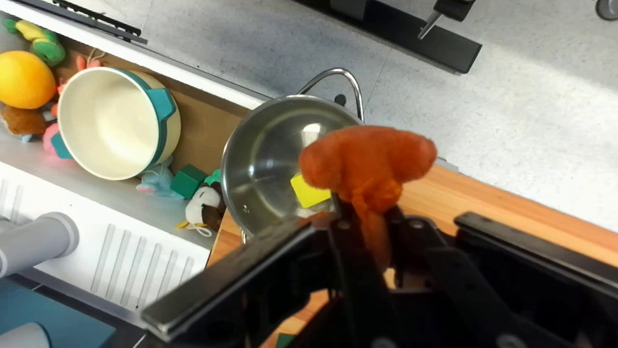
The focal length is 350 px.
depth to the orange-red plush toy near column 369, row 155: 14.6 cm
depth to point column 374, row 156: 14.5 cm
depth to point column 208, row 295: 9.0 cm
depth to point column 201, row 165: 45.7 cm
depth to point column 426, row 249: 10.7 cm
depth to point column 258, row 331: 9.6 cm
